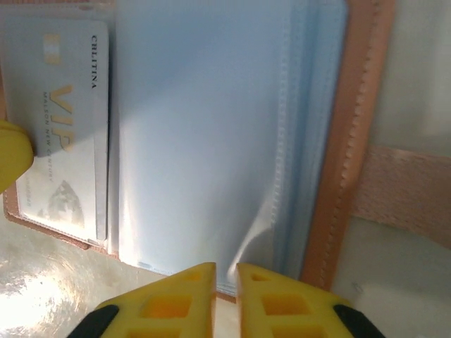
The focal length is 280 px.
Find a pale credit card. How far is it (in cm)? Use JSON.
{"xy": [53, 59], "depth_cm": 10.9}
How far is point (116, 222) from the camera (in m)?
0.11
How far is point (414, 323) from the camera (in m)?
0.08
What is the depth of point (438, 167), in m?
0.07
